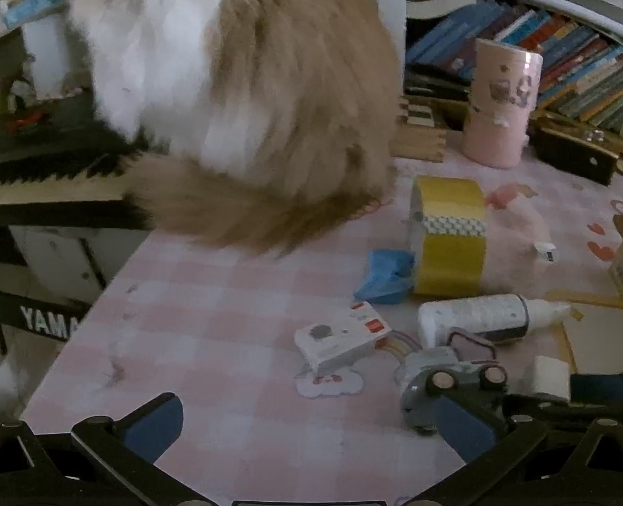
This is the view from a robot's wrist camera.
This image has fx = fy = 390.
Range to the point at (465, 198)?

About 248 millimeters.

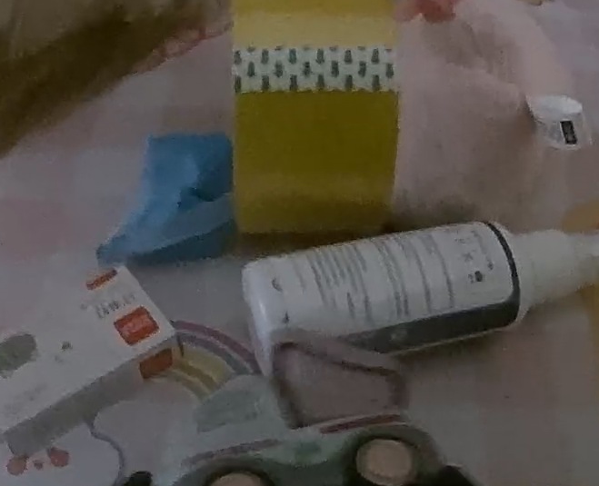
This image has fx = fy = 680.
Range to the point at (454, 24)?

About 174 millimeters.

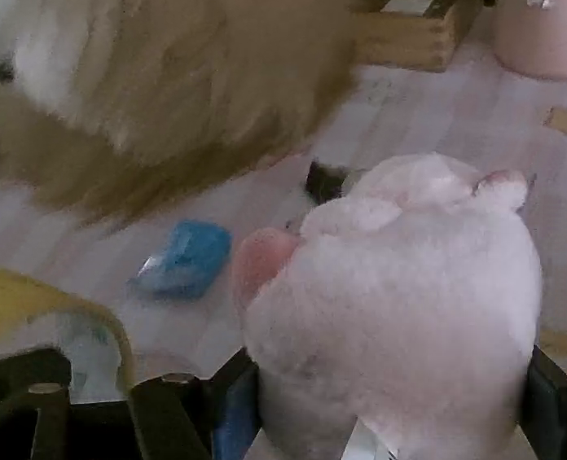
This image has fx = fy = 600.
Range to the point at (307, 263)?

About 110 millimeters.

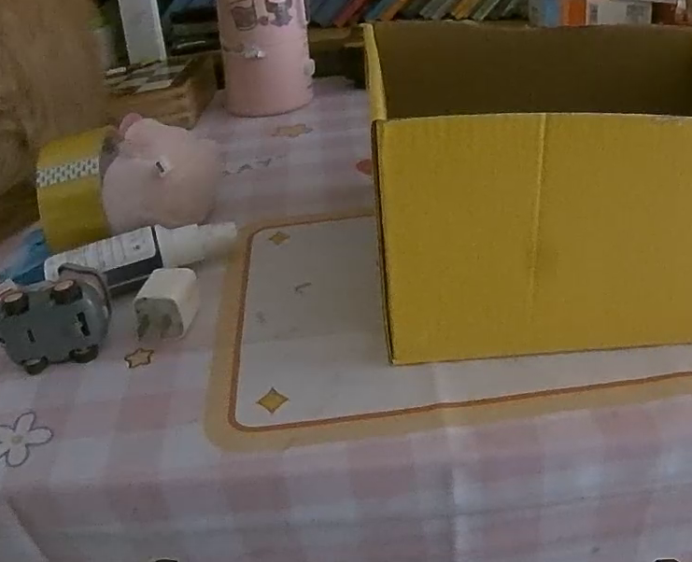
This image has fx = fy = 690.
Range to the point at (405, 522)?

About 286 millimeters.

